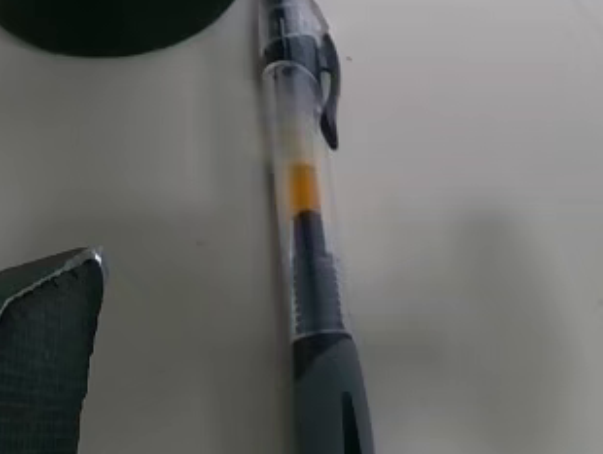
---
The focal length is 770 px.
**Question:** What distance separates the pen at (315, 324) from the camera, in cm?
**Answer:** ~12.3 cm

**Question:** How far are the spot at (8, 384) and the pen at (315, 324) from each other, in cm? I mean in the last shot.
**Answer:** ~5.9 cm

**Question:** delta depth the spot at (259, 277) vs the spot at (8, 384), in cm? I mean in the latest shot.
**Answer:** ~6.0 cm

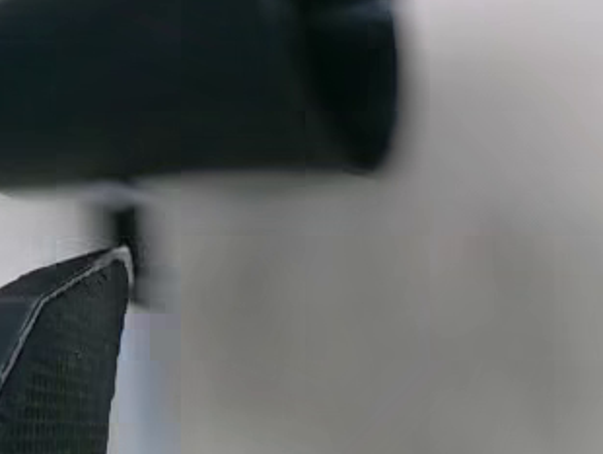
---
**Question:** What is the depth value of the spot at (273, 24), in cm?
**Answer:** ~15.0 cm

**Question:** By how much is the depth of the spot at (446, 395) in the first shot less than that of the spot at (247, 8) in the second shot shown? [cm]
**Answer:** 2.5 cm

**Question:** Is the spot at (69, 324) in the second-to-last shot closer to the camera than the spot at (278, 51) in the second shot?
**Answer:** yes

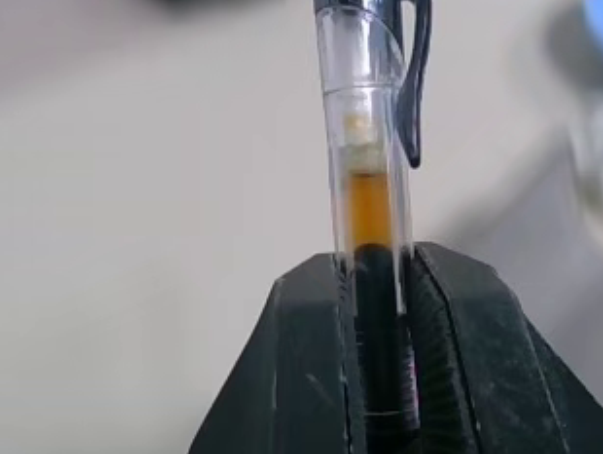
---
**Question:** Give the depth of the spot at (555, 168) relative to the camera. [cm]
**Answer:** ~27.5 cm

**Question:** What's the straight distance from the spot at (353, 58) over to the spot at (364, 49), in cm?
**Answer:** ~0.2 cm

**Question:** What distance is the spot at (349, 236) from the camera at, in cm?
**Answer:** ~9.7 cm

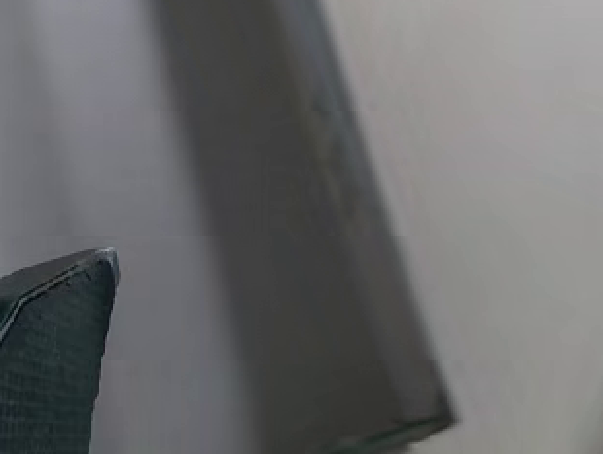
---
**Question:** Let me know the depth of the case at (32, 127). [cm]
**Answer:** ~15.5 cm

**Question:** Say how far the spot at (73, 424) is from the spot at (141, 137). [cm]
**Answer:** ~8.0 cm

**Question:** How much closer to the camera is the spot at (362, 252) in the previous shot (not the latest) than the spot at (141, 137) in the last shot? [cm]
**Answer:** 6.1 cm

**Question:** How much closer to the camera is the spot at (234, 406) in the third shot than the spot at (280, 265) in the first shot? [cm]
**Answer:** 6.4 cm

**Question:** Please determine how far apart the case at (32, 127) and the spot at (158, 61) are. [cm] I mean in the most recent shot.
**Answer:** ~2.9 cm

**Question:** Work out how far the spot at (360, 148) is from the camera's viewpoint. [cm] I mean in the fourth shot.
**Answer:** ~13.9 cm

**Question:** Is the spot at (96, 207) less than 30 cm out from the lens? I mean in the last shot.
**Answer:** yes

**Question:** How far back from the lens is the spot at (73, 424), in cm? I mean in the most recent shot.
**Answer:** ~8.8 cm

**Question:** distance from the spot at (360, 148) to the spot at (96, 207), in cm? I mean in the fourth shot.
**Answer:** ~5.4 cm

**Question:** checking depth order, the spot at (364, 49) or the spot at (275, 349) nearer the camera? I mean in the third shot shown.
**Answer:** the spot at (275, 349)

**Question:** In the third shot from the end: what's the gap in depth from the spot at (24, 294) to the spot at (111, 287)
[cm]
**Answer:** ~2.2 cm

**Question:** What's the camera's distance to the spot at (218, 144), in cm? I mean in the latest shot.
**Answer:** ~15.6 cm

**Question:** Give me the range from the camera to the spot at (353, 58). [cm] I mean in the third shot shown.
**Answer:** ~10.6 cm

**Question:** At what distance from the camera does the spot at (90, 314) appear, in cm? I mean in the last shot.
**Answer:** ~9.5 cm

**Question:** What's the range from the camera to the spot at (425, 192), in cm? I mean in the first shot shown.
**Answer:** ~14.4 cm

